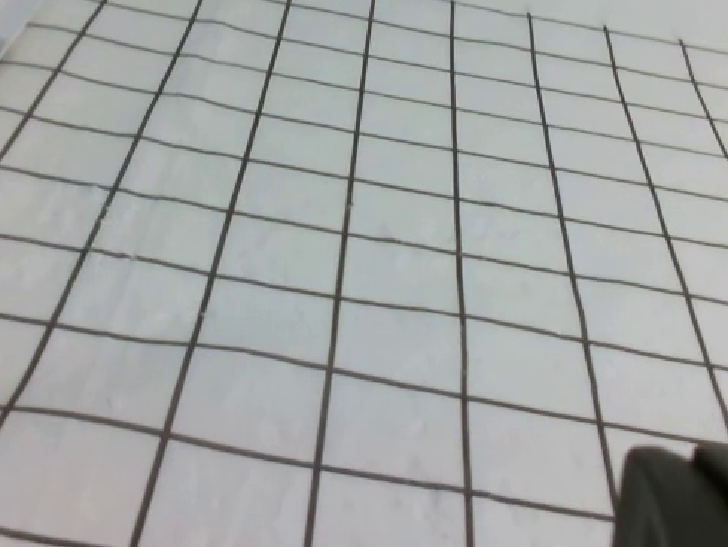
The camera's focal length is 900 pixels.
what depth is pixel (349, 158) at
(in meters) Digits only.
0.395
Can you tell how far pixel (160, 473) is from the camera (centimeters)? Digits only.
26.1
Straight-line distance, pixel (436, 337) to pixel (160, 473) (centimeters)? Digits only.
11.1
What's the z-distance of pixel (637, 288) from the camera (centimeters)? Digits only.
36.7
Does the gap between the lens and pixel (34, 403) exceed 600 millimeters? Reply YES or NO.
NO
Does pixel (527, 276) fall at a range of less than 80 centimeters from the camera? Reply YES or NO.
YES
